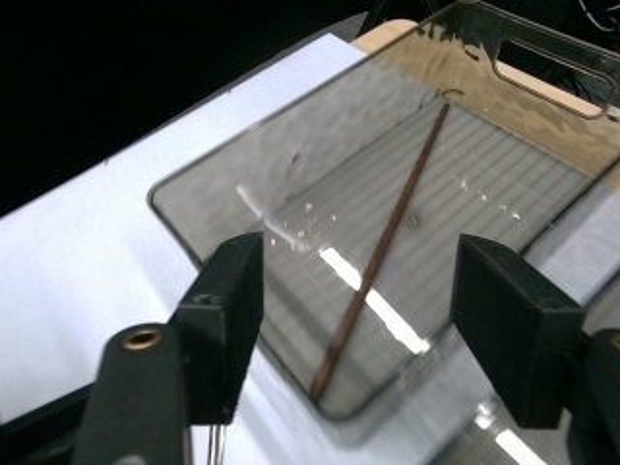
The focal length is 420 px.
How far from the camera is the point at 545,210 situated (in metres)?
0.273

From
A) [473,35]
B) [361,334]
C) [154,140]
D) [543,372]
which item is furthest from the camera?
[154,140]

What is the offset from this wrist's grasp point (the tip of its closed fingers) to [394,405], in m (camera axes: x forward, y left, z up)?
(0.106, -0.033, -0.084)

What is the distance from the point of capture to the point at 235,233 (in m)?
0.288

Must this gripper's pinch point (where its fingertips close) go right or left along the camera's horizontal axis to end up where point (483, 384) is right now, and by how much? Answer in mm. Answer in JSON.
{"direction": "right", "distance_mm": 80}

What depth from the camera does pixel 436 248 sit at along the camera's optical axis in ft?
0.873

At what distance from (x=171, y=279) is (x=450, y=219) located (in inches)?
7.43

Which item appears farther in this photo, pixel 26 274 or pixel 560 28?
pixel 560 28

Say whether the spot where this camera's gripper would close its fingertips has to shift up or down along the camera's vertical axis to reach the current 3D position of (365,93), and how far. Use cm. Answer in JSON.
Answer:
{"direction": "up", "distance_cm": 10.2}

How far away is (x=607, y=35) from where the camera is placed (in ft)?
3.816

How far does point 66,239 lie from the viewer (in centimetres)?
31.1

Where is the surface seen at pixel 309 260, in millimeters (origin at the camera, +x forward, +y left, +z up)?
(273, 0, -18)

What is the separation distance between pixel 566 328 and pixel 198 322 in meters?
0.062

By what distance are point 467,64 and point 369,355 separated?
0.236 m

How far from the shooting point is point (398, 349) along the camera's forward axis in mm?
234

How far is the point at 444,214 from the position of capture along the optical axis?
0.280m

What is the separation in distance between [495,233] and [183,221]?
0.194 m

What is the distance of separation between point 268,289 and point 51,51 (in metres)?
0.431

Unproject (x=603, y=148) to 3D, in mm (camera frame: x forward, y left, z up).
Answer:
(276, -196, 56)

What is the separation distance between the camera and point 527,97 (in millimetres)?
304

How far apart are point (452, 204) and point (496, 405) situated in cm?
13.0

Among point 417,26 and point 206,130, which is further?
point 206,130

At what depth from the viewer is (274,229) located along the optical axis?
29.1 centimetres

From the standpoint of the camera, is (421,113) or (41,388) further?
(421,113)

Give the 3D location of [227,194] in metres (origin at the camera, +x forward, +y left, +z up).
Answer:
(0.263, 0.051, 0.023)

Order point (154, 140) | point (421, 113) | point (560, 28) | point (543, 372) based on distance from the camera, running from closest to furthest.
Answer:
point (543, 372) → point (421, 113) → point (154, 140) → point (560, 28)

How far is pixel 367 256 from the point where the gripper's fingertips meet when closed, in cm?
16.0
